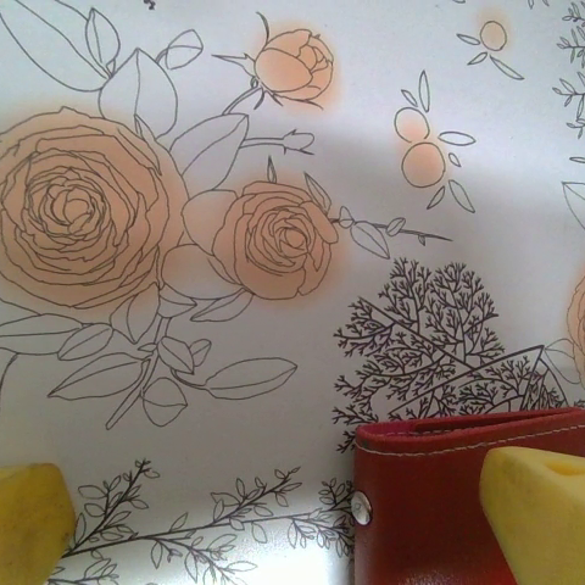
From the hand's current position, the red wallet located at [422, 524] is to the right.
